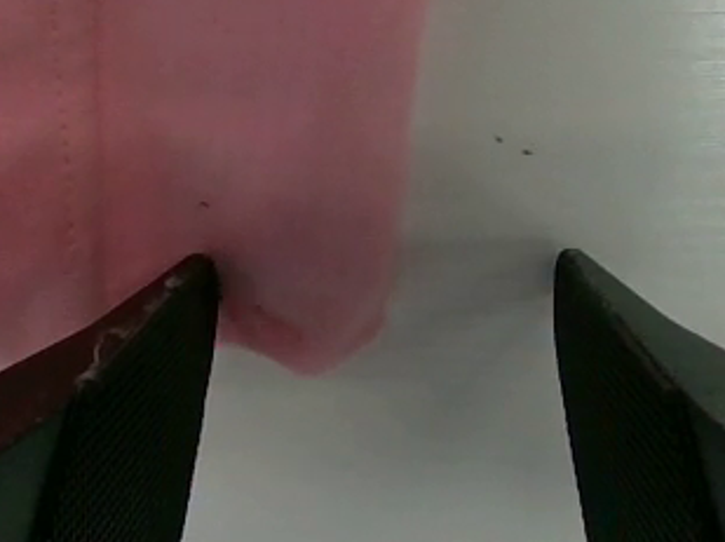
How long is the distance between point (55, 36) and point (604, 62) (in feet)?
0.265

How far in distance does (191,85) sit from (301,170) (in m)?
0.021

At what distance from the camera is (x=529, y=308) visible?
157 mm

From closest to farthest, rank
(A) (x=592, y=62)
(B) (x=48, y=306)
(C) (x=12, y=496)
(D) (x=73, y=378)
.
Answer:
(C) (x=12, y=496) < (D) (x=73, y=378) < (A) (x=592, y=62) < (B) (x=48, y=306)

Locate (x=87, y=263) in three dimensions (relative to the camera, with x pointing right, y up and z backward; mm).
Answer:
(-46, 1, -156)

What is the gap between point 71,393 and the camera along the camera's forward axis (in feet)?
0.304

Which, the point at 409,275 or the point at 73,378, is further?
the point at 409,275

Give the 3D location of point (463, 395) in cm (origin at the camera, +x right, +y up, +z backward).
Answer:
(1.8, -2.2, -16.9)

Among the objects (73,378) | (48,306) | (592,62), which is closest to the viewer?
(73,378)

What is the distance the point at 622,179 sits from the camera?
0.467 feet

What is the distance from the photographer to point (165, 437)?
118mm

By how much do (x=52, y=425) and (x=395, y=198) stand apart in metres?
0.077

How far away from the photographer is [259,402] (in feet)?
0.584

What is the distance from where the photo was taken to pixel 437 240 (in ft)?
0.503

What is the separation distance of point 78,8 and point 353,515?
0.364ft

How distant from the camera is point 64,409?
88 mm

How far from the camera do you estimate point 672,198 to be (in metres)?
0.142

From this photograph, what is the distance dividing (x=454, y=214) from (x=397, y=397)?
3.9 cm

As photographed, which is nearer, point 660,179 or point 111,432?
point 111,432

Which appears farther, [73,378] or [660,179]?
[660,179]

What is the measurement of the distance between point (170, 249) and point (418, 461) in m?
0.063

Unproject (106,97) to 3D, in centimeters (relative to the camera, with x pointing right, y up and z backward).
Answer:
(-3.9, 2.7, -14.0)

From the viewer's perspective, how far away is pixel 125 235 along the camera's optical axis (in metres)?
0.154
